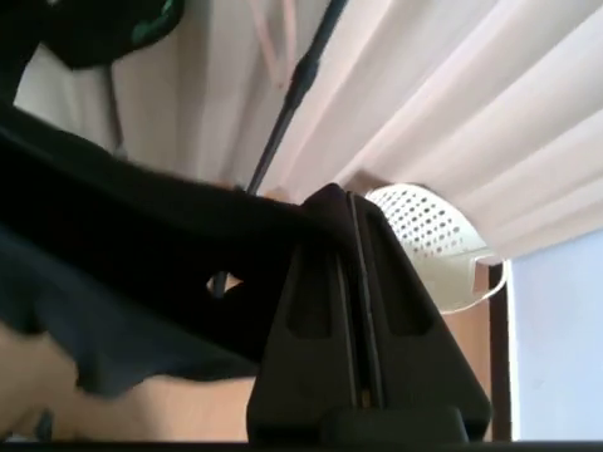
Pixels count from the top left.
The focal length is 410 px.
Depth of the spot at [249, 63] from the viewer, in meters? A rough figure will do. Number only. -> 0.89
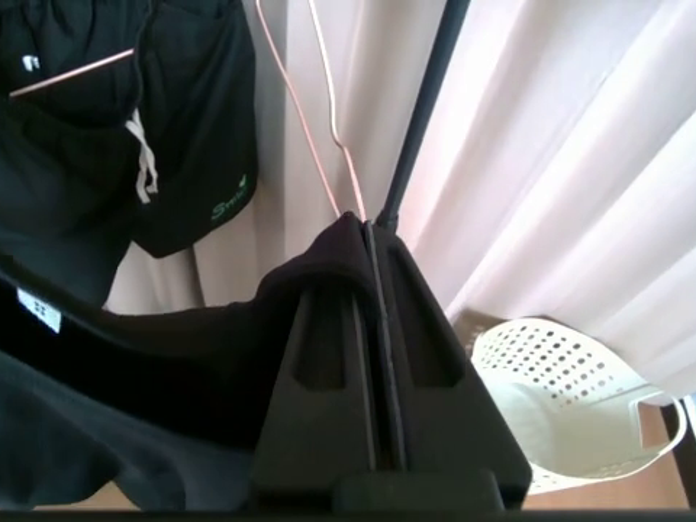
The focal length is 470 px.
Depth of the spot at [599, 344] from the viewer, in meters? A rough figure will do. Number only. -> 1.21
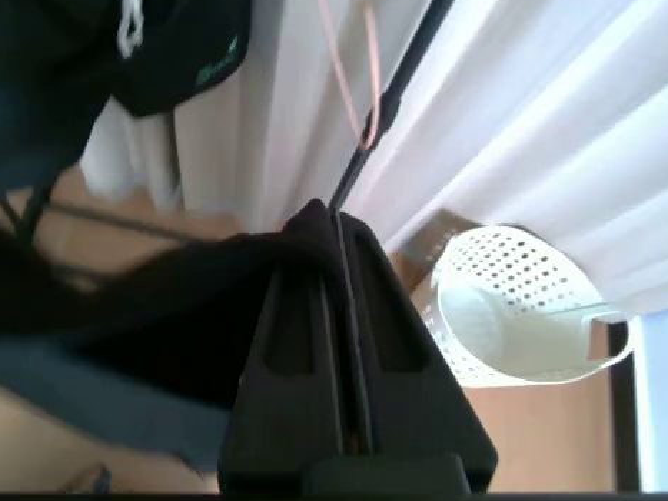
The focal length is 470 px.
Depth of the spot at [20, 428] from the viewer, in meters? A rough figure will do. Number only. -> 1.04
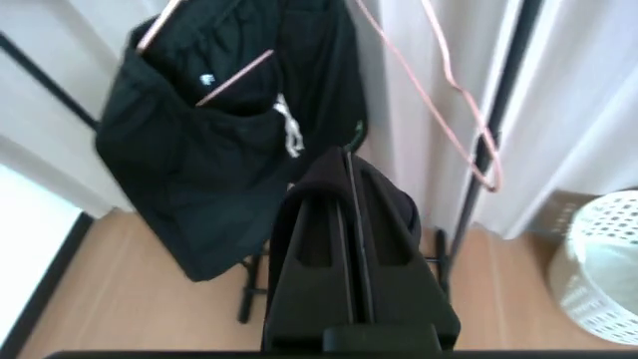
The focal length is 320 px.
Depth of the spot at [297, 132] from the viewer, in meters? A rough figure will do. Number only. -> 0.58
